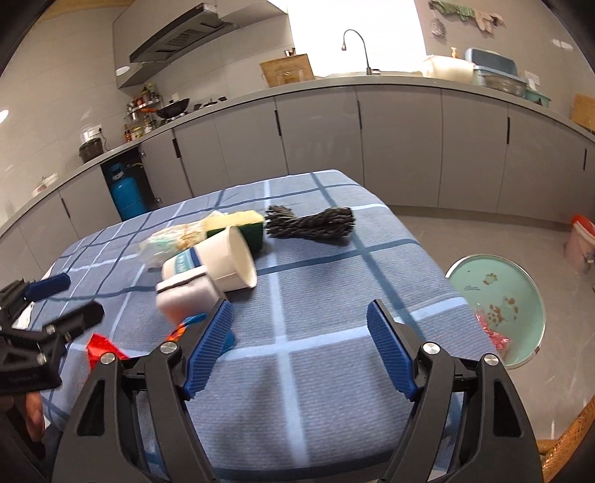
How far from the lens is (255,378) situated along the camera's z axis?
0.492 ft

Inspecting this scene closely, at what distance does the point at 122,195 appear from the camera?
4.778 feet

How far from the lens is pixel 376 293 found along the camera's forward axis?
0.664ft

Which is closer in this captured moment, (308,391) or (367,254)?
(308,391)

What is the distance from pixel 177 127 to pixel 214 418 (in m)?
1.68

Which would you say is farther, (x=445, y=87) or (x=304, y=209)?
(x=445, y=87)

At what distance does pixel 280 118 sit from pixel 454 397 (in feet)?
4.17

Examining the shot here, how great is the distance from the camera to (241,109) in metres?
1.11

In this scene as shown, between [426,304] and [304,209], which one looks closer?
[426,304]

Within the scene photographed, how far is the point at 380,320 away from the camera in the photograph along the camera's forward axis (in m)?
0.10

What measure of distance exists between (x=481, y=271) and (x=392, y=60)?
1549 mm

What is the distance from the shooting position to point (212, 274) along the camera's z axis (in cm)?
19.6

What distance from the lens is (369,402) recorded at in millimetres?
121

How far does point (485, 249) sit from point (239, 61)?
212.6 centimetres

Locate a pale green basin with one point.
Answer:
(520,290)

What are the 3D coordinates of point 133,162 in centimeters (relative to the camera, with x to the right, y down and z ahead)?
(-145.0, -71.7, 154.8)

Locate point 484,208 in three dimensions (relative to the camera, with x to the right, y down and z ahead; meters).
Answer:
(1.069, -0.202, 0.980)

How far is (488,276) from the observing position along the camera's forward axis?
333mm
